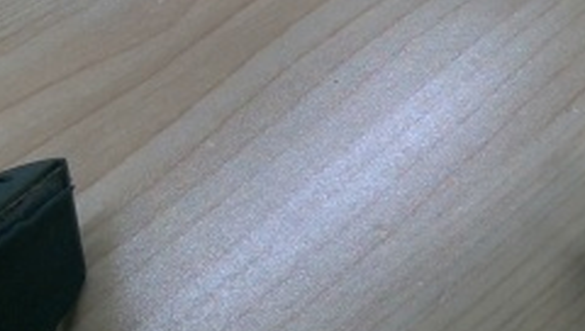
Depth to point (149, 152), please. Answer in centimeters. 11 cm
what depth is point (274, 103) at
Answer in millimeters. 112 mm
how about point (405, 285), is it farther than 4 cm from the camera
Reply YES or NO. YES
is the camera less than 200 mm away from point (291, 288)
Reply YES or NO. YES
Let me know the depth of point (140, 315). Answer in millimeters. 94 mm
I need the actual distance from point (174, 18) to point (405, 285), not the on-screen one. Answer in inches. 3 in
